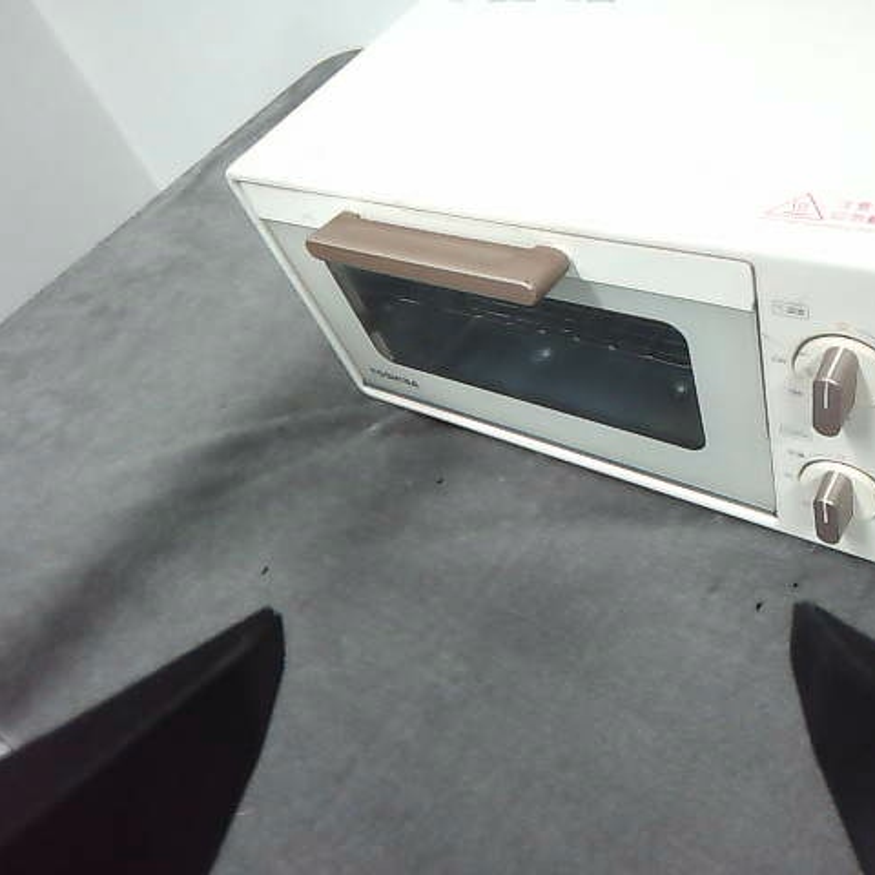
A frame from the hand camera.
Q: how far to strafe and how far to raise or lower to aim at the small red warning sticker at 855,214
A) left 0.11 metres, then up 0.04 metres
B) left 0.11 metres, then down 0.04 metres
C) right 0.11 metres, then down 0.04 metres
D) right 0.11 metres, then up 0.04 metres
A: D
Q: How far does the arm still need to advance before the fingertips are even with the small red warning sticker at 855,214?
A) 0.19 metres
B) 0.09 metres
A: A
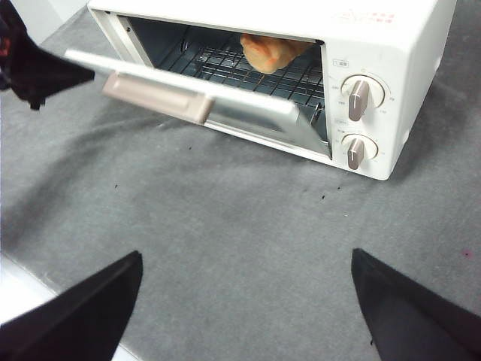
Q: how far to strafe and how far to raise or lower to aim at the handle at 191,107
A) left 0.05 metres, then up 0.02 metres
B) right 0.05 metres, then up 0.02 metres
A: A
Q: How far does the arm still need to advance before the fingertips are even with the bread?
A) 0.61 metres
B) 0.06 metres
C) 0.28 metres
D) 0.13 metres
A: C
